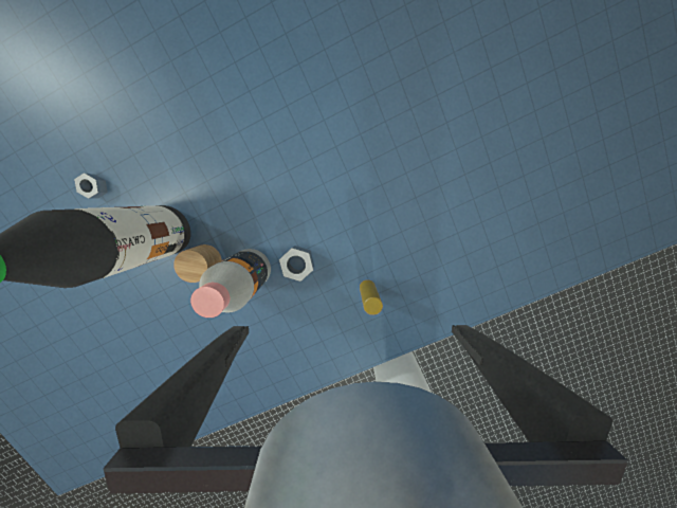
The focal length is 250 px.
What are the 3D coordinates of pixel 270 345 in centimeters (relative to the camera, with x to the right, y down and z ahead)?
(-9.9, 13.3, 36.9)

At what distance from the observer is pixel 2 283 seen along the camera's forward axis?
35.0 centimetres

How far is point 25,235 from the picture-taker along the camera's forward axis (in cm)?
17.6

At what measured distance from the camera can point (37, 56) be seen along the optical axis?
0.291m

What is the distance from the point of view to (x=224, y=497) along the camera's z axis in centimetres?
122.4

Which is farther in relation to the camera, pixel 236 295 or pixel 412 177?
pixel 412 177

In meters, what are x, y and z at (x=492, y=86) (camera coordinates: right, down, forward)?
(0.179, -0.195, 0.295)

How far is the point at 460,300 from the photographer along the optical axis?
35.2 centimetres

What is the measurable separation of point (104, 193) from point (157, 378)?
0.893 feet

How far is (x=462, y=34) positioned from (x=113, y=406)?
69.6 centimetres

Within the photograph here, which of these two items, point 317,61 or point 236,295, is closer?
point 236,295

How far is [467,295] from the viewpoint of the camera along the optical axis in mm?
351

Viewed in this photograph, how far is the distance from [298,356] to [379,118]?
1.108 ft

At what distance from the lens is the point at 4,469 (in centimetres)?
119.4

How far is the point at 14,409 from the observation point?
0.395 m

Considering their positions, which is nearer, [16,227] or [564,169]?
[16,227]

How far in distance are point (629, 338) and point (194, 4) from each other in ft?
5.440

